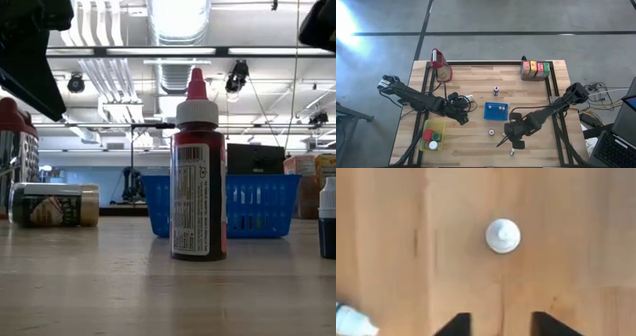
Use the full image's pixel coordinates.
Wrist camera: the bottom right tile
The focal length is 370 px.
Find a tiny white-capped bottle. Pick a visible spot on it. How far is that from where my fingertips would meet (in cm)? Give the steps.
Where the fingertips would meet: pixel (509, 334), depth ~ 10.9 cm
Tiny white-capped bottle: pixel (502, 238), depth ~ 22.3 cm
Ahead = object depth - fingertip depth = 22.3 - 10.9 = 11.4 cm
Right of the fingertips ~ 0.7 cm
Down from the fingertips ~ -3.8 cm
Total distance = sqrt(ahead**2 + right**2 + down**2) = sqrt(11.4**2 + 0.7**2 + (-3.8)**2) = 12.0 cm
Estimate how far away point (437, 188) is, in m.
0.225
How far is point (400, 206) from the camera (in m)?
0.227
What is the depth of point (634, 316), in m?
0.223
